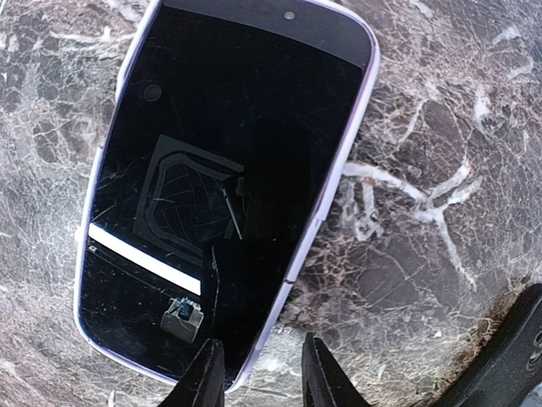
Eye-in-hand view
Project the fingertip-to-phone at [243, 95] vector onto the approach axis: how long is it? Reply in plain English. 0.025 m forward.
What lateral offset separates the phone at [243, 95] from the gripper's fingertips? Reply in plain English. About 0.006 m left, I think.
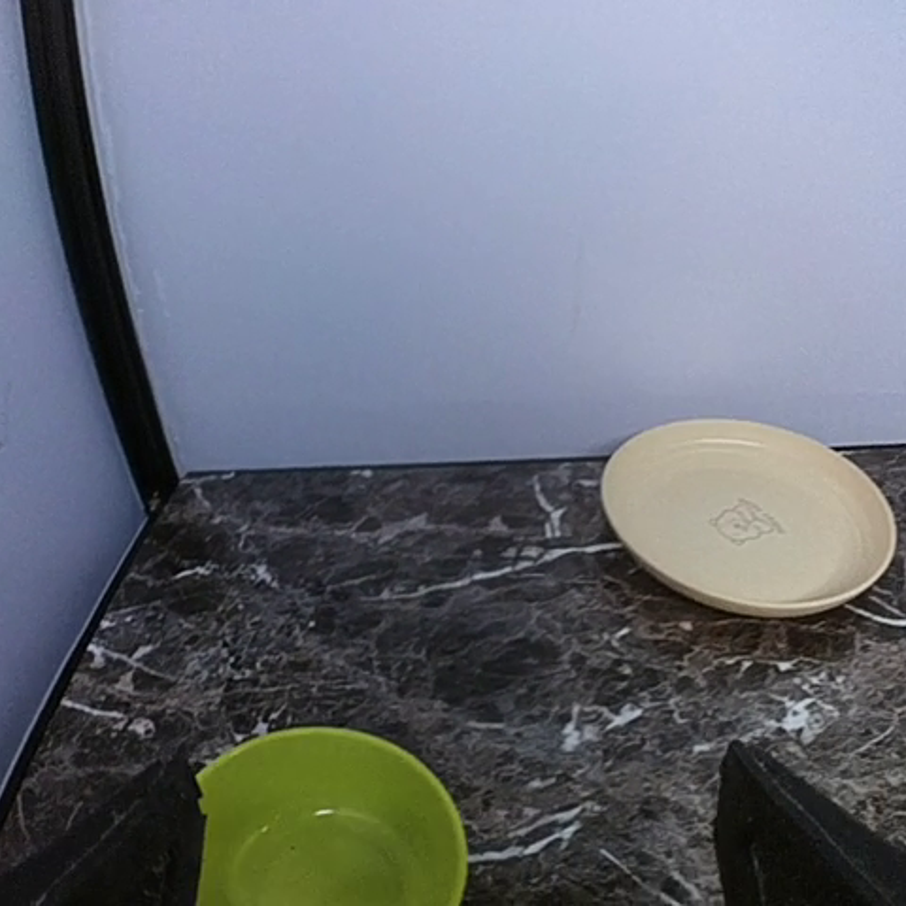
Project the fingertip-to-green bowl at [329, 816] vector onto the approach axis: how long is it? Reply in plain English. 0.095 m forward.
What lateral offset separates the green bowl at [329, 816] from the gripper's fingertips? Reply in plain English. About 0.052 m left, I think.
